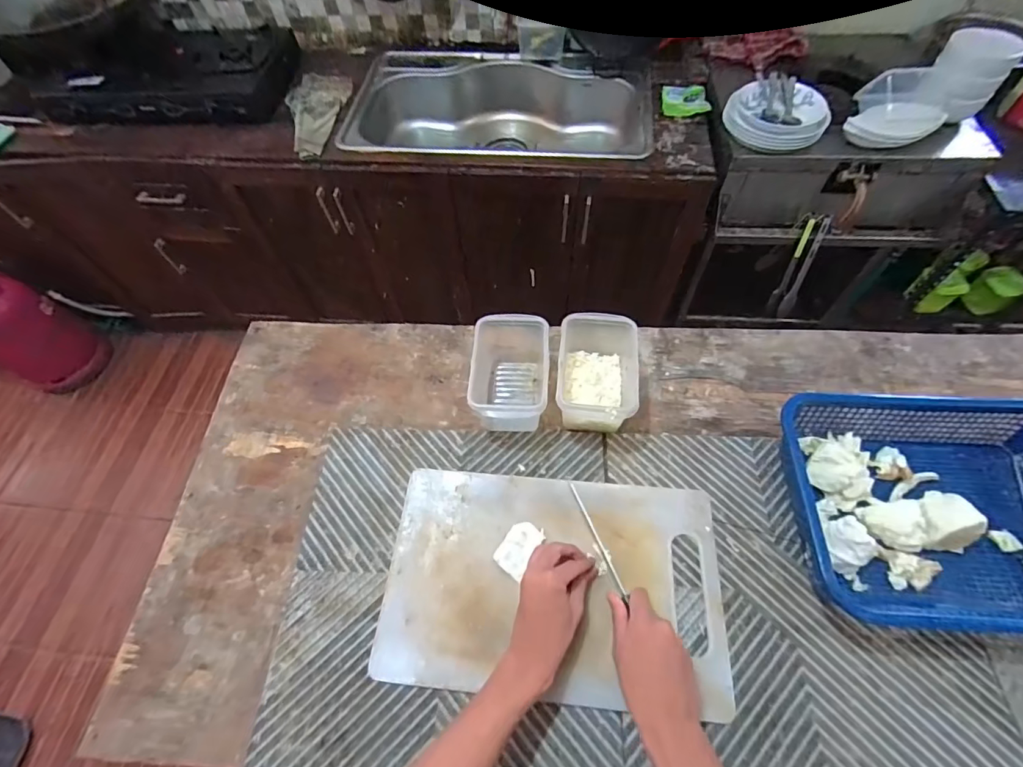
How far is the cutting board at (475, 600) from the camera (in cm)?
56.1
